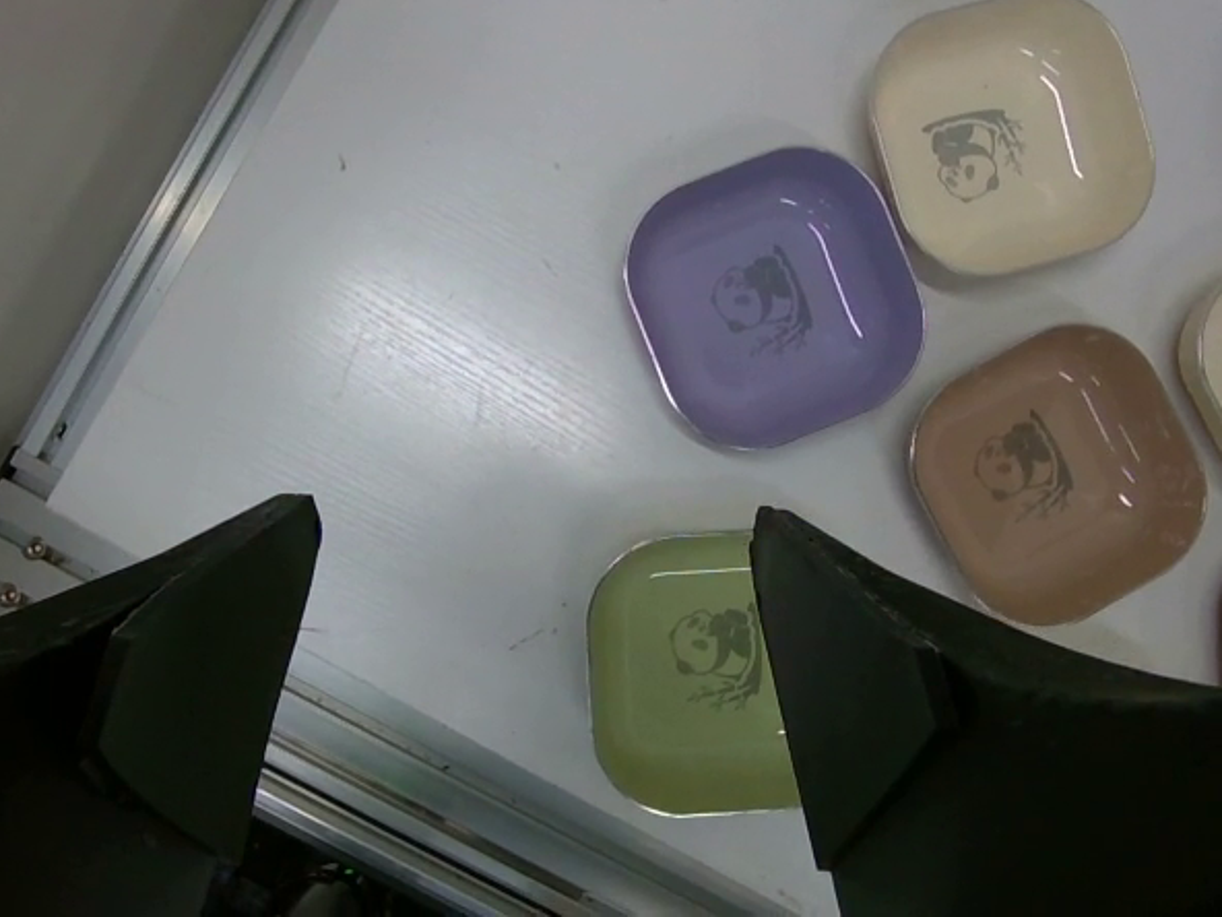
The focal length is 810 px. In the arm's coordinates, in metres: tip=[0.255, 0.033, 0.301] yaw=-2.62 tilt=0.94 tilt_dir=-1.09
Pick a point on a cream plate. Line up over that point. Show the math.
Cream plate: at (1008, 116)
Where the gripper would land: (517, 492)
Offset right in the image ≈ 0.276 m
Offset up in the image ≈ 0.216 m
Image right, in the arm's axes = (cos(yaw), sin(yaw)) = (cos(-2.62), sin(-2.62)) = (-0.867, -0.498)
Image up, in the arm's axes = (-sin(yaw), cos(yaw)) = (0.498, -0.867)
Move = offset right × image right + offset up × image up = 0.276 × (-0.867, -0.498) + 0.216 × (0.498, -0.867) = (-0.132, -0.325) m
Target = tip + move = (0.255, 0.033) + (-0.132, -0.325) = (0.123, -0.292) m
Length of the move = √((-0.132)² + (-0.325)²) = 0.351 m
Lined up already (within 0.02 m)? 0.351 ≥ 0.02, so no
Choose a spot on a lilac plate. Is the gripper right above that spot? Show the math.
Lilac plate: at (775, 296)
Where the gripper would land: (517, 492)
Offset right in the image ≈ 0.140 m
Offset up in the image ≈ 0.110 m
Image right, in the arm's axes = (cos(yaw), sin(yaw)) = (cos(-2.62), sin(-2.62)) = (-0.867, -0.498)
Image up, in the arm's axes = (-sin(yaw), cos(yaw)) = (0.498, -0.867)
Move = offset right × image right + offset up × image up = 0.140 × (-0.867, -0.498) + 0.110 × (0.498, -0.867) = (-0.067, -0.165) m
Target = tip + move = (0.255, 0.033) + (-0.067, -0.165) = (0.188, -0.132) m
Length of the move = √((-0.067)² + (-0.165)²) = 0.178 m
Lined up (within 0.02 m)? 0.178 ≥ 0.02, so no
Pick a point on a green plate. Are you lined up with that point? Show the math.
Green plate: at (682, 699)
Where the gripper would land: (517, 492)
Offset right in the image ≈ 0.091 m
Offset up in the image ≈ -0.111 m
Image right, in the arm's axes = (cos(yaw), sin(yaw)) = (cos(-2.62), sin(-2.62)) = (-0.867, -0.498)
Image up, in the arm's axes = (-sin(yaw), cos(yaw)) = (0.498, -0.867)
Move = offset right × image right + offset up × image up = 0.091 × (-0.867, -0.498) + (-0.111) × (0.498, -0.867) = (-0.134, 0.051) m
Target = tip + move = (0.255, 0.033) + (-0.134, 0.051) = (0.121, 0.084) m
Length of the move = √((-0.134)² + 0.051²) = 0.143 m
Lined up (within 0.02 m)? 0.143 ≥ 0.02, so no
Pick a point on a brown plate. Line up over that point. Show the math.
Brown plate: at (1053, 463)
Where the gripper would land: (517, 492)
Offset right in the image ≈ 0.300 m
Offset up in the image ≈ 0.019 m
Image right, in the arm's axes = (cos(yaw), sin(yaw)) = (cos(-2.62), sin(-2.62)) = (-0.867, -0.498)
Image up, in the arm's axes = (-sin(yaw), cos(yaw)) = (0.498, -0.867)
Move = offset right × image right + offset up × image up = 0.300 × (-0.867, -0.498) + 0.019 × (0.498, -0.867) = (-0.251, -0.166) m
Target = tip + move = (0.255, 0.033) + (-0.251, -0.166) = (0.004, -0.133) m
Length of the move = √((-0.251)² + (-0.166)²) = 0.301 m
Lined up already (within 0.02 m)? 0.301 ≥ 0.02, so no
